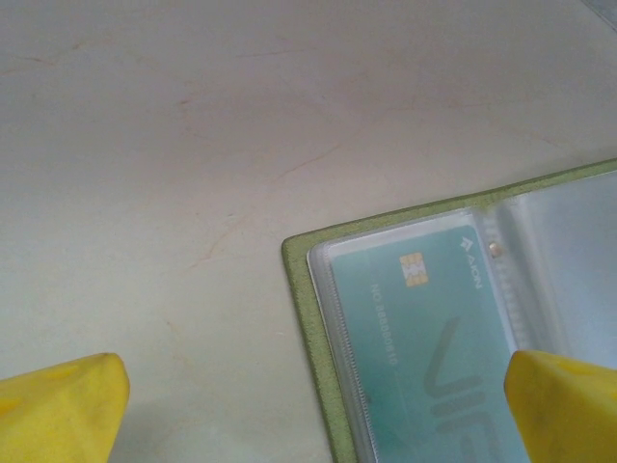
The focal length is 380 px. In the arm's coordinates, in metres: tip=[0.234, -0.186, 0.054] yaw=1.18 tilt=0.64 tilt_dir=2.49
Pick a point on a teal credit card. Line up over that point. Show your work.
Teal credit card: at (427, 335)
Spot straight below the gripper: (293, 350)
Offset right in the image ≈ 0.043 m
Offset up in the image ≈ 0.005 m
Image right, in the arm's axes = (cos(yaw), sin(yaw)) = (cos(1.18), sin(1.18)) = (0.381, 0.925)
Image up, in the arm's axes = (-sin(yaw), cos(yaw)) = (-0.925, 0.381)
Move = offset right · image right + offset up · image up = 0.043 · (0.381, 0.925) + 0.005 · (-0.925, 0.381) = (0.012, 0.042) m
New position = tip + move = (0.234, -0.186) + (0.012, 0.042) = (0.246, -0.144) m
Length of the move = √(0.012² + 0.042²) = 0.044 m
Lined up before moving (within 0.02 m)? 0.044 ≥ 0.02, so no
